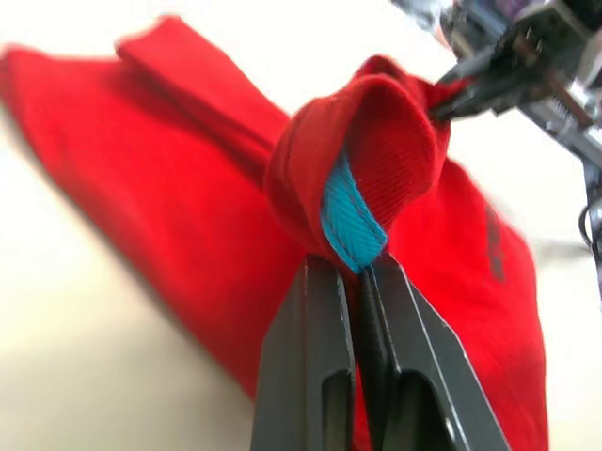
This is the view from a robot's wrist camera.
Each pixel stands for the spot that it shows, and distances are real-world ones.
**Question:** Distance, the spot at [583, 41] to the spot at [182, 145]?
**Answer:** 214 mm

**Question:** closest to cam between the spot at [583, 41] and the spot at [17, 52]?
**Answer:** the spot at [17, 52]

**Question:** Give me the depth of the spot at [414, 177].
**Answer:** 78 mm

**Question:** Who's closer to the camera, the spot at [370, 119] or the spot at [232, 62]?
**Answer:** the spot at [370, 119]

